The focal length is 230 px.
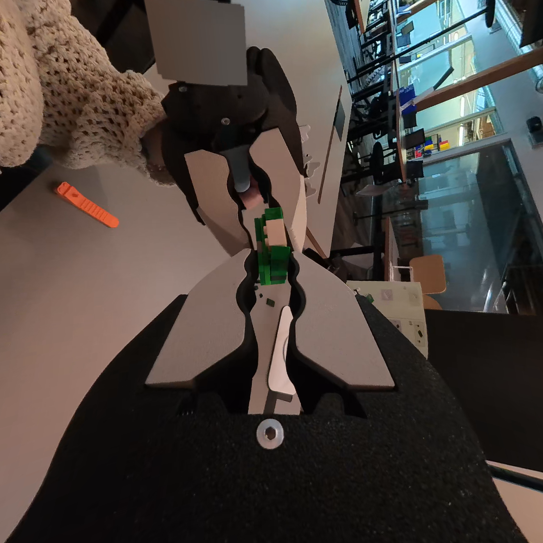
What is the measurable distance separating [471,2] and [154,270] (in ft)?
25.655

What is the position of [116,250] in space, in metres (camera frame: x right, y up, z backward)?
(-0.217, 0.029, -0.329)

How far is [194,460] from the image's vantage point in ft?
0.149

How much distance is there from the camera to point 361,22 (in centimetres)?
197.1

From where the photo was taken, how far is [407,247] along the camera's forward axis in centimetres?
448.1

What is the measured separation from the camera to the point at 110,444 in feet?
0.166

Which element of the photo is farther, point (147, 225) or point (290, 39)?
point (290, 39)

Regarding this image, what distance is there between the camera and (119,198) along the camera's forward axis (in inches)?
13.29

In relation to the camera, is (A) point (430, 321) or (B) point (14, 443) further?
(A) point (430, 321)

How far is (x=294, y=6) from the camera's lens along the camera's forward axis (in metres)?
0.859

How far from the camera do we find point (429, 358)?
515 mm

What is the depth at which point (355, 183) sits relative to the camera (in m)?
4.071

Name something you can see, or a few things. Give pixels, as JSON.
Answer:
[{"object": "windows", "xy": [452, 84]}]

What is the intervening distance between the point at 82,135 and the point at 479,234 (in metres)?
5.175

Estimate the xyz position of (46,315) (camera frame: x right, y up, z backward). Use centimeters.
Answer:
(-25.4, -4.9, -26.4)

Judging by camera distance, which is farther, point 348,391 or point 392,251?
point 392,251

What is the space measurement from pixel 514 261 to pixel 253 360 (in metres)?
4.926

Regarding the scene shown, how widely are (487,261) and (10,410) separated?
4960 mm
